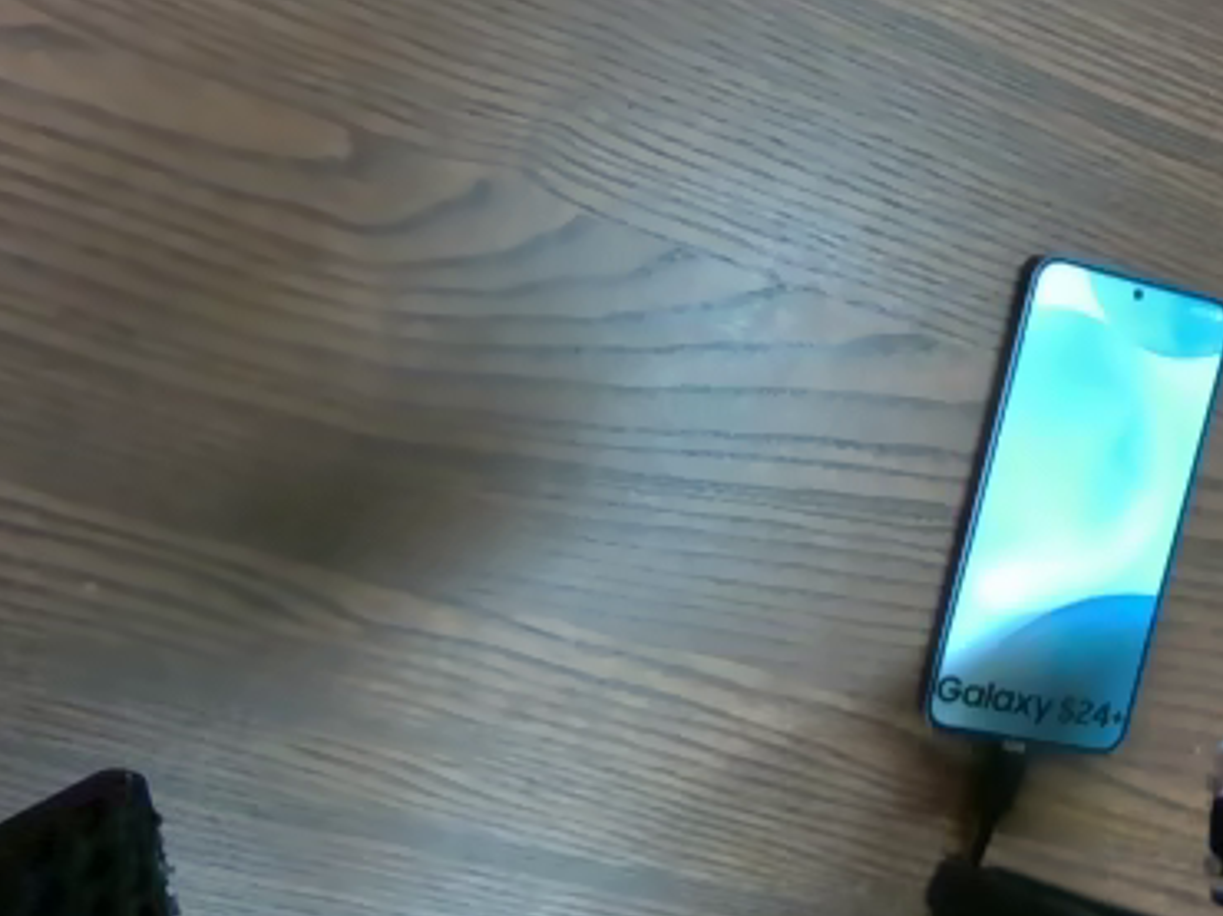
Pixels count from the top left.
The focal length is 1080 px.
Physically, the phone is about 15.5 centimetres in length.
